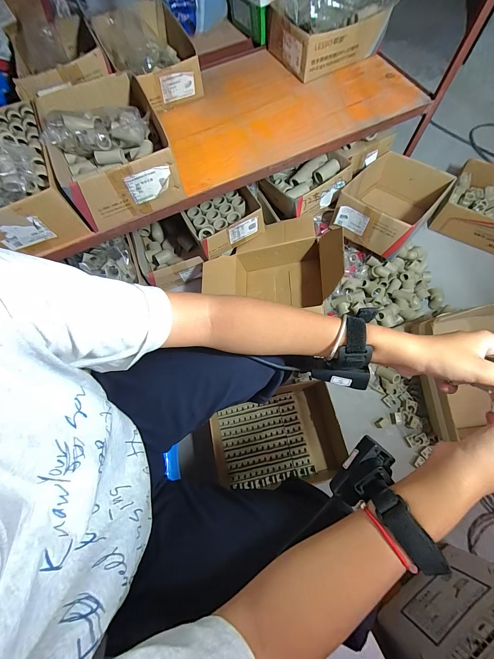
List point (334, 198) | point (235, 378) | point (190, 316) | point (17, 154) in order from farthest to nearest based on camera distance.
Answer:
point (334, 198)
point (17, 154)
point (235, 378)
point (190, 316)

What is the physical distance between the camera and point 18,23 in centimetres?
71.1

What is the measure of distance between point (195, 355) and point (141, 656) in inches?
10.85

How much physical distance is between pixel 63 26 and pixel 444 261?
4.499 ft

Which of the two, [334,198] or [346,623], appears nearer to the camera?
[346,623]

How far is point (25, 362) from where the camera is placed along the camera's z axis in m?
0.207

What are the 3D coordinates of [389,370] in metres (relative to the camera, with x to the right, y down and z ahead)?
(0.387, 0.111, 0.752)

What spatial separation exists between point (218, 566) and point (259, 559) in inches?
2.00

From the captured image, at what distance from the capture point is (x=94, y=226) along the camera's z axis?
59.4cm

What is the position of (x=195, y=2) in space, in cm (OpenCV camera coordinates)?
(-15.0, -95.0, 80.3)

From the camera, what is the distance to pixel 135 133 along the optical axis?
54.9cm

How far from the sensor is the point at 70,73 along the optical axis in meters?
0.640

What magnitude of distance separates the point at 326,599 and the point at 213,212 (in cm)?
84.8

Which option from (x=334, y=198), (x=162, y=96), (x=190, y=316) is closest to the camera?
(x=190, y=316)

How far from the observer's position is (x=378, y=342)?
29.0cm

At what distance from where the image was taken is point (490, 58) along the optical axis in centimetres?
116.0

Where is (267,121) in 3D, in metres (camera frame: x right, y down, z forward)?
(0.051, -0.524, 0.695)

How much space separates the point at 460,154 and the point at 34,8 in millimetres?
1479

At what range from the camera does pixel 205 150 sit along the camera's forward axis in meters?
0.725

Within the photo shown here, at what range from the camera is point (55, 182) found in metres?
0.509

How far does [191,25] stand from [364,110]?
0.633 meters

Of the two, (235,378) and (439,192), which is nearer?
(235,378)

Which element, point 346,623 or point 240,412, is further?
point 240,412
